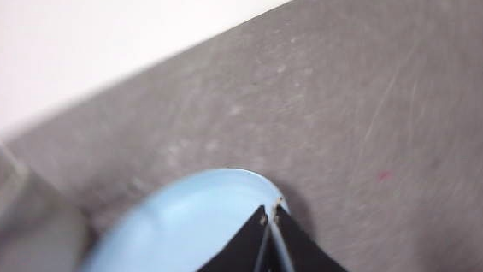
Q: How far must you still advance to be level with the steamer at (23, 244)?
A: 0.132 metres.
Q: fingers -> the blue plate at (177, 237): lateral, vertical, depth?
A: Left 0.082 metres; down 0.132 metres; forward 0.174 metres.
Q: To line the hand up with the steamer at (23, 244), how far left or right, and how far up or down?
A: Left 0.188 metres; down 0.108 metres.
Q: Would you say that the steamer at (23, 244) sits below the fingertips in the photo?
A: Yes.
